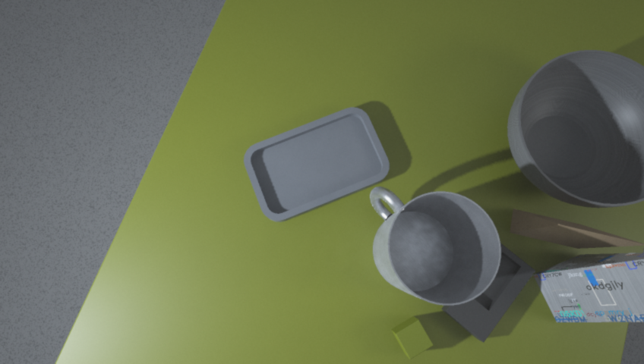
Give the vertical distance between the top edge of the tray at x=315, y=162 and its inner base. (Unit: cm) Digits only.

0.8

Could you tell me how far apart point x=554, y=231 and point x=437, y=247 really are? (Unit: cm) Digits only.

10.4

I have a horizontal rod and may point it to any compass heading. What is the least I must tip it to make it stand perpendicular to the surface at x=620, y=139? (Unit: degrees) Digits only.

47

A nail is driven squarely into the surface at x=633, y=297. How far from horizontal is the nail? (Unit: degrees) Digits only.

23

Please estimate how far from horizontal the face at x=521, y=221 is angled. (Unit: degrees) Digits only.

90

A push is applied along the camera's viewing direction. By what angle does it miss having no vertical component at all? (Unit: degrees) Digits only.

78

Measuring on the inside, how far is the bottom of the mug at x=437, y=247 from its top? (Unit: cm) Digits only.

10.2

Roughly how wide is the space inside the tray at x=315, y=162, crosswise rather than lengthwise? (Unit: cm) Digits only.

7.2

